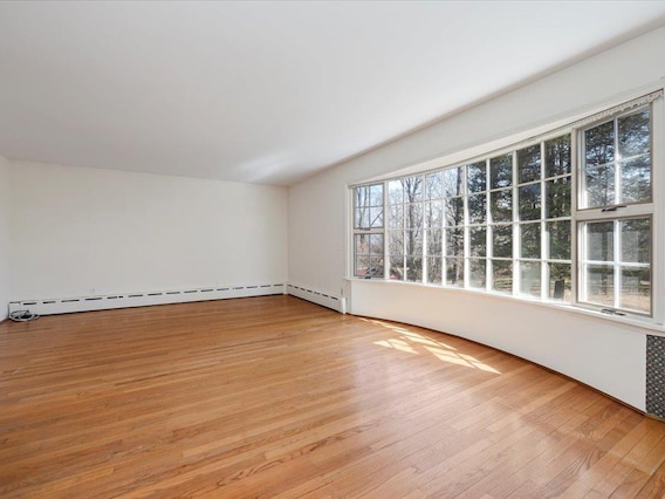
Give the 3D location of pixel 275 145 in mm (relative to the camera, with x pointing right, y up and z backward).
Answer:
(-879, 1588, -4375)

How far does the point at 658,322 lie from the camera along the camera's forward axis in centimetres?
220

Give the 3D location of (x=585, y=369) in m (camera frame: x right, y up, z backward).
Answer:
(2.25, -1.07, -2.66)

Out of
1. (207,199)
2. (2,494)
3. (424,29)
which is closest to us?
(2,494)

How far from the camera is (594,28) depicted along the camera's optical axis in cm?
216

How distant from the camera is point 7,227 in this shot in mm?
4742

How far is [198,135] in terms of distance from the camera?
3.93 metres

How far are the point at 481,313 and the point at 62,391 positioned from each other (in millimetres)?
4450

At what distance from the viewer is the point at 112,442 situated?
1.85 metres

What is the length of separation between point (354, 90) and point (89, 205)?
5.64 meters

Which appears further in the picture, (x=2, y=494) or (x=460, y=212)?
(x=460, y=212)

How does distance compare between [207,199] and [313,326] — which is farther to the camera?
[207,199]

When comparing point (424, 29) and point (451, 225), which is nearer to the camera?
point (424, 29)

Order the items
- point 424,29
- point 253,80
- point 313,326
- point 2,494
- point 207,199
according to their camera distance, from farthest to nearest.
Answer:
point 207,199 → point 313,326 → point 253,80 → point 424,29 → point 2,494

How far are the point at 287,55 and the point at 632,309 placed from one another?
3.44 metres

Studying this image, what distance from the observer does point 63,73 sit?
7.89ft

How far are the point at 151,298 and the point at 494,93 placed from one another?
678cm

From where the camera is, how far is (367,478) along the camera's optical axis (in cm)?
161

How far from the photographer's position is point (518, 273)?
3.37 m

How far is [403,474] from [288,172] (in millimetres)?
5424

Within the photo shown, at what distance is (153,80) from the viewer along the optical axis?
257 centimetres

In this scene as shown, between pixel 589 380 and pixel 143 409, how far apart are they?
379 cm

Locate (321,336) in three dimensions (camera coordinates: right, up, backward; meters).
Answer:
(-0.17, -1.23, -4.06)
